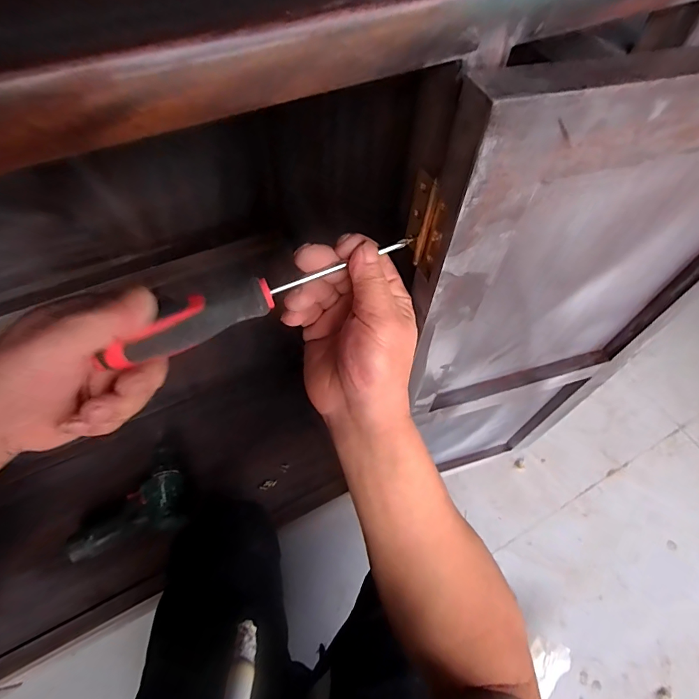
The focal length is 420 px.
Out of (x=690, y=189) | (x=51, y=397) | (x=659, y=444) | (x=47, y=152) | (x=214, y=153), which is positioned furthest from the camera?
(x=659, y=444)

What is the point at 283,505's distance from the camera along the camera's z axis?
0.780m

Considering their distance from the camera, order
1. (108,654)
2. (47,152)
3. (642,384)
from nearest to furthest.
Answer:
(47,152) → (108,654) → (642,384)

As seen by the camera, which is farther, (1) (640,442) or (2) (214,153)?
(1) (640,442)

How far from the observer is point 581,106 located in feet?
0.621

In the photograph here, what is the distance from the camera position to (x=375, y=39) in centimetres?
16.2

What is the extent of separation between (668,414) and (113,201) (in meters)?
1.251

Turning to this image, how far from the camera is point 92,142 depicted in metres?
0.145

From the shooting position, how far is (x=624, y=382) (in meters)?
1.110

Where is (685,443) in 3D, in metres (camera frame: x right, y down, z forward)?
(0.801, 0.224, 1.000)

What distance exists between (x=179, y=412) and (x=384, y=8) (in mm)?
809

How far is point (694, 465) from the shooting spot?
3.173 feet

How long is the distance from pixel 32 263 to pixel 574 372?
0.673 meters

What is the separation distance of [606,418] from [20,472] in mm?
1298

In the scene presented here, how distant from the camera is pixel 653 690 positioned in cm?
74.8

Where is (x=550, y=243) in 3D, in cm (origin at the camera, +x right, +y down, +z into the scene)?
(14.4, -7.6, 30.2)

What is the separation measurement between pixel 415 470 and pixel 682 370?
3.787 feet

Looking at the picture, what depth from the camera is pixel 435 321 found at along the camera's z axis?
1.015ft

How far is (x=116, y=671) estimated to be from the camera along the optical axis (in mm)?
771

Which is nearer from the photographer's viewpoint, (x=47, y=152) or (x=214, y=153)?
(x=47, y=152)

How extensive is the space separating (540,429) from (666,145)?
566mm

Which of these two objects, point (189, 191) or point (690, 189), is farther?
point (189, 191)

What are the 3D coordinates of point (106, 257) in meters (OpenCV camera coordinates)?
(-0.321, -0.122, 0.554)
